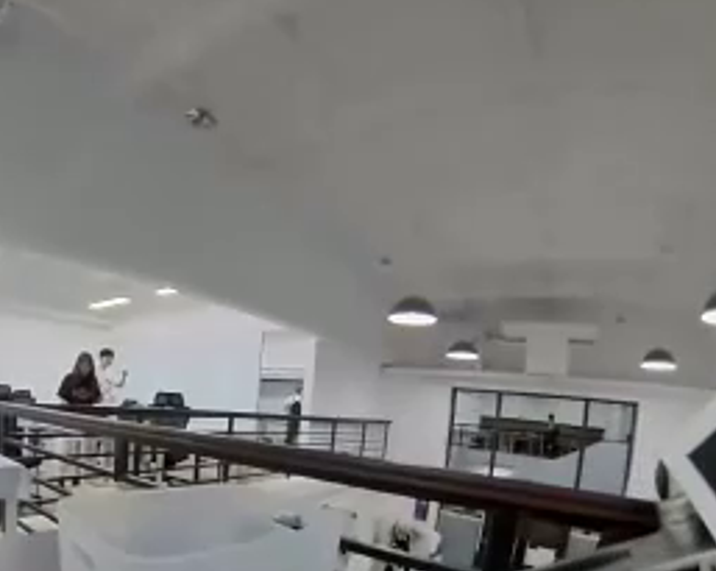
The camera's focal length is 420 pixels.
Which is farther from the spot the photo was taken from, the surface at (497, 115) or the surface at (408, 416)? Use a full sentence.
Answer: Ranking the surface at (497, 115) and the surface at (408, 416) by depth, the farther comes out as the surface at (408, 416).
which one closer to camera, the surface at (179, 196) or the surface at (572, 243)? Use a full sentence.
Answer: In this photo, of the surface at (179, 196) and the surface at (572, 243), the one closer to the camera is the surface at (179, 196).
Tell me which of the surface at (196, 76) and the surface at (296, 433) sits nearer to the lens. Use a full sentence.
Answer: Weighing the surface at (196, 76) against the surface at (296, 433) for camera distance, the nearer is the surface at (196, 76).
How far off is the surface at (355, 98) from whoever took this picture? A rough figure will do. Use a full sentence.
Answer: The surface at (355, 98) lies at roughly 3.3 meters from the camera.
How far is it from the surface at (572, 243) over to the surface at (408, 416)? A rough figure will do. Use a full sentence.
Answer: Taking depth into account, the surface at (572, 243) and the surface at (408, 416) are 3.7 meters apart.
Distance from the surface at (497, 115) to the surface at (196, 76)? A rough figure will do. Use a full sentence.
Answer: Between the surface at (196, 76) and the surface at (497, 115), the distance is 2.2 meters.
